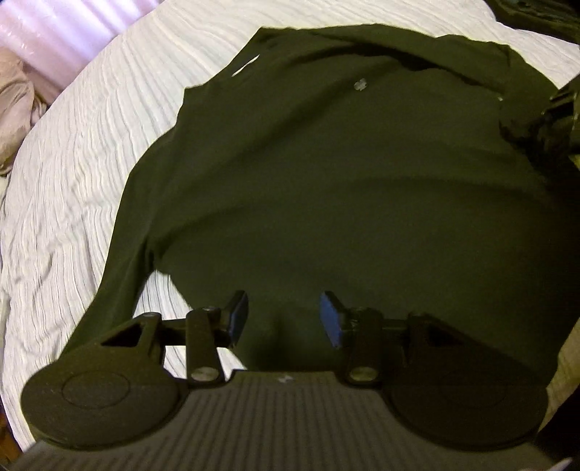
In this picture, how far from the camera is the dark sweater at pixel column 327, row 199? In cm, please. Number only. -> 26.9
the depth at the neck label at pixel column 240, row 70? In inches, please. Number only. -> 14.6
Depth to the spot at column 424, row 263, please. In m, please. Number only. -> 0.224
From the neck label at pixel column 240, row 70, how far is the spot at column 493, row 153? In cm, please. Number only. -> 38.2
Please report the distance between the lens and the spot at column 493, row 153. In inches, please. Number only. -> 9.0
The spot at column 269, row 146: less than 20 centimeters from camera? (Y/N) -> N
